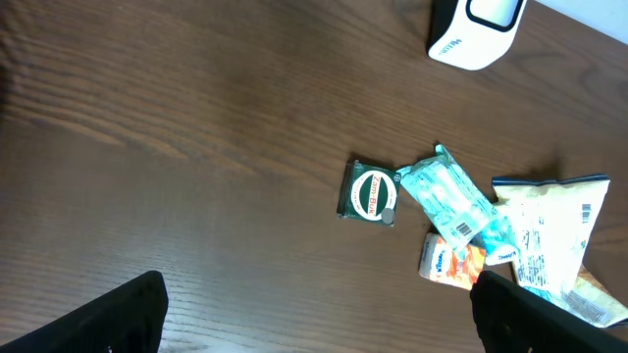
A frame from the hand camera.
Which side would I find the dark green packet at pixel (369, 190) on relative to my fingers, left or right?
Right.
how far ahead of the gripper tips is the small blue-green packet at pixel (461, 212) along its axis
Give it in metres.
Approximately 0.247 m.
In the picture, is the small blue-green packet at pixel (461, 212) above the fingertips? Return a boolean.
True.
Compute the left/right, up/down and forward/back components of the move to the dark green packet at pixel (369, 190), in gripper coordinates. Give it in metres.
Right 0.059 m, down 0.099 m and forward 0.244 m.
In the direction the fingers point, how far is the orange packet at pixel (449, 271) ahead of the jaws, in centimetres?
Approximately 22.1 cm.
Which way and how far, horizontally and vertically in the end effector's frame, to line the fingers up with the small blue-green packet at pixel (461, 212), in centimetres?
Right 17.1 cm and down 12.9 cm.
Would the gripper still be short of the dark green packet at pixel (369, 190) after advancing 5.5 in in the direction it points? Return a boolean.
True
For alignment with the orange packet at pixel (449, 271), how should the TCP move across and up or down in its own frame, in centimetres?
Right 16.0 cm and down 19.6 cm.
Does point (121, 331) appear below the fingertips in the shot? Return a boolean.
True.
